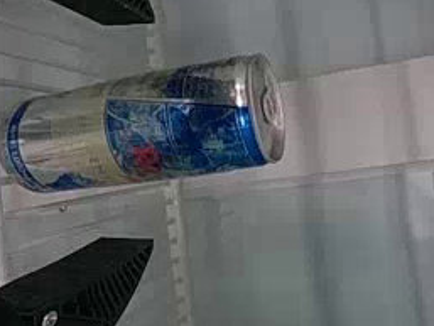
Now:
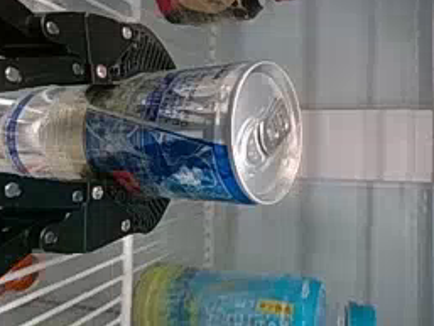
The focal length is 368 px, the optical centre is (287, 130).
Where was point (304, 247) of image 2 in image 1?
[320, 274]
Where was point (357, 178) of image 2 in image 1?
[380, 164]
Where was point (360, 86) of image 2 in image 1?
[363, 35]
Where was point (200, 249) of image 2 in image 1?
[170, 302]
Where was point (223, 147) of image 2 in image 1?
moved
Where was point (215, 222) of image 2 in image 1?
[188, 258]
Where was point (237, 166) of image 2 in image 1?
moved
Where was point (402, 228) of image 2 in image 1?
out of view
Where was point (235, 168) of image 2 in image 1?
moved
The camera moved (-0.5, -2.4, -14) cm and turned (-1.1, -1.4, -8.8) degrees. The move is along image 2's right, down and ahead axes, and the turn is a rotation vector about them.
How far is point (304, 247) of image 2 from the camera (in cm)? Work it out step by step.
Match in image 1: (320, 274)
Lens distortion: small
Corrected for the turn = (320, 274) rotated by (1.1, 1.4, 8.8) degrees = (307, 270)
Shift in y = 270 - 247 = 23 px
Pixels from centre = 270 - 130 = 140 px
Depth = (focal length * move down - pixels from centre * move ahead) / shift = (368 * (-2.4) - 140 * (-14)) / 23 = (-883.2 - (-1960)) / 23 = 1076.8 / 23 = 46.8 cm
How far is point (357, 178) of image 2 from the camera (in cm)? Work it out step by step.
Match in image 1: (380, 164)
Lens distortion: small
Corrected for the turn = (380, 164) rotated by (1.1, 1.4, 8.8) degrees = (384, 172)
Shift in x = 384 - 357 = 27 px
Pixels from centre = 384 - 287 = 97 px
Depth = (focal length * move right - pixels from centre * move ahead) / shift = (368 * (-0.5) - 97 * (-14)) / 27 = (-184 - (-1358)) / 27 = 1174 / 27 = 43.5 cm
